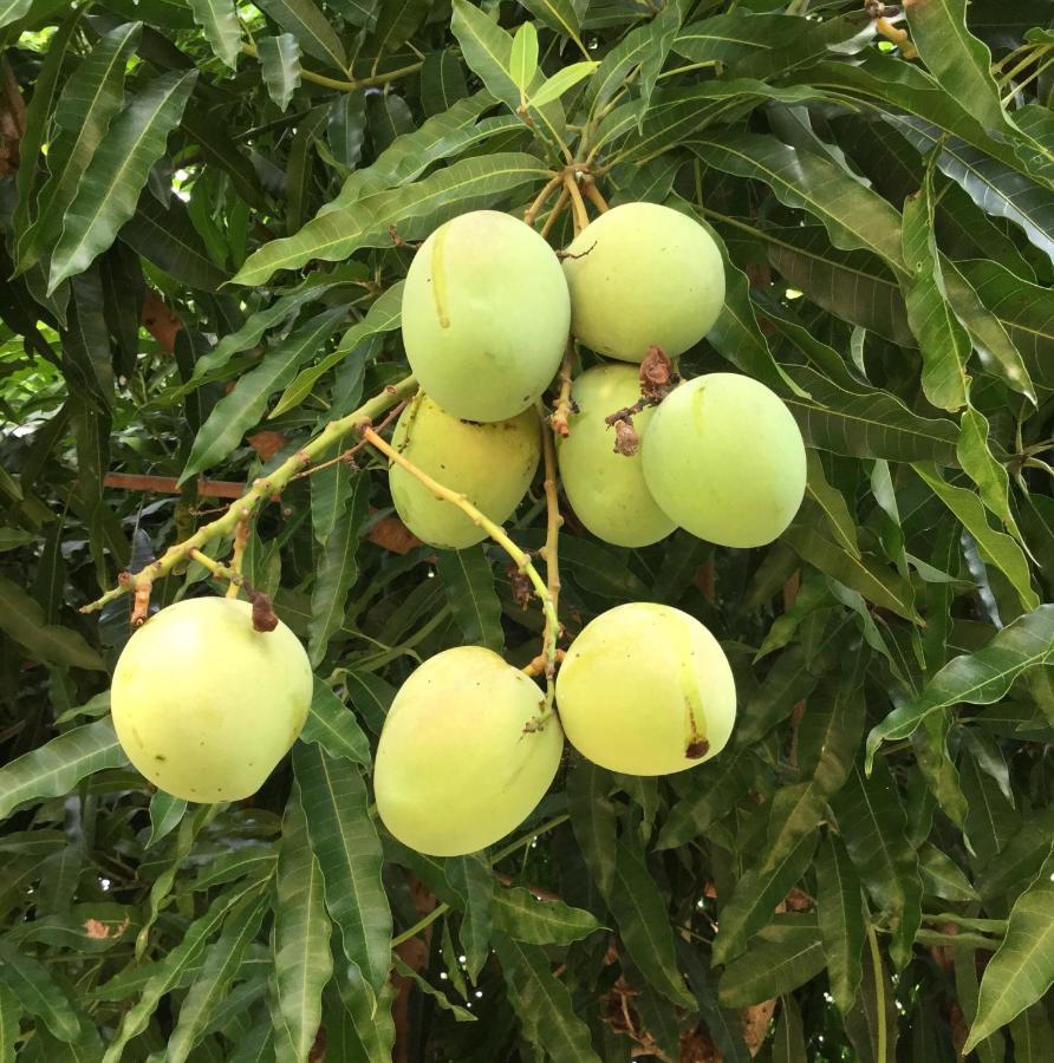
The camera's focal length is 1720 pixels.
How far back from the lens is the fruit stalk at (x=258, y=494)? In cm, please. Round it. About 79 centimetres from the camera.
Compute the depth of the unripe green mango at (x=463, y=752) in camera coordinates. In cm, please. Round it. That's 75 centimetres.
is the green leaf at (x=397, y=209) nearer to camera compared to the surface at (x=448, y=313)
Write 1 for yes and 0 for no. 0
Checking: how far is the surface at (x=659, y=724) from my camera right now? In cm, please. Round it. About 74 centimetres from the camera.
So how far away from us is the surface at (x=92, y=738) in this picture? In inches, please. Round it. About 41 inches.
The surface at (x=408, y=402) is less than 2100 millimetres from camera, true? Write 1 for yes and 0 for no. 1
